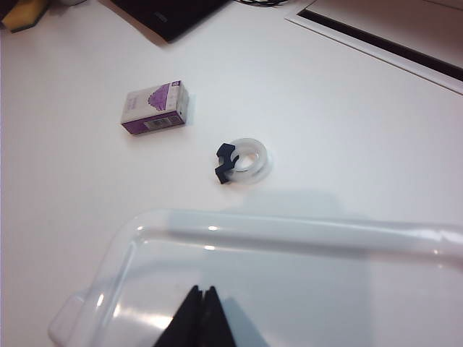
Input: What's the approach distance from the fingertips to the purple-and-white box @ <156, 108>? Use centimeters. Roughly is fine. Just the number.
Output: 31
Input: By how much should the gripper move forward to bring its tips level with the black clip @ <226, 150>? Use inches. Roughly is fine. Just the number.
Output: 9
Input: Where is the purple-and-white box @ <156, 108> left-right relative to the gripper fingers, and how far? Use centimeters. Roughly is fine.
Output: left by 9
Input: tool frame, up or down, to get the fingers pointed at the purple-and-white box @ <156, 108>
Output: down
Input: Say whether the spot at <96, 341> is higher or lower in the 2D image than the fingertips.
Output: lower
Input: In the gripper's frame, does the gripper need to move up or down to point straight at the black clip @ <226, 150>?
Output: down
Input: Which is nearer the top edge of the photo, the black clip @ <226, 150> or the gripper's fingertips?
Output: the black clip @ <226, 150>
